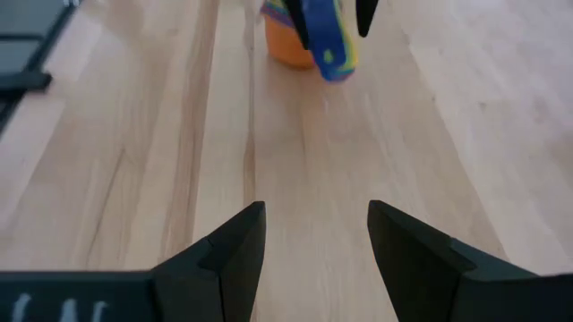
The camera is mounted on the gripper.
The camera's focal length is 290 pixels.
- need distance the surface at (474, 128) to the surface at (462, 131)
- 1.4 cm
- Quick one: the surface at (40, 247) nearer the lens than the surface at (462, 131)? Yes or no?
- yes
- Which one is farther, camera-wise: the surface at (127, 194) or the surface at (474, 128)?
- the surface at (474, 128)
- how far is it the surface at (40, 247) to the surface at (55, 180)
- 5.7 cm
